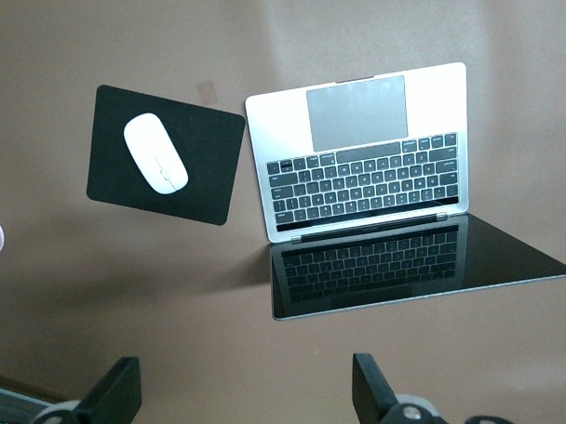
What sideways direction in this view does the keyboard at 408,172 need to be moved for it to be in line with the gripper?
Left
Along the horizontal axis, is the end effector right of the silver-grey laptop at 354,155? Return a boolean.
False
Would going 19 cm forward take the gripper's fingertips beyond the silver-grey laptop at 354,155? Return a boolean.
False
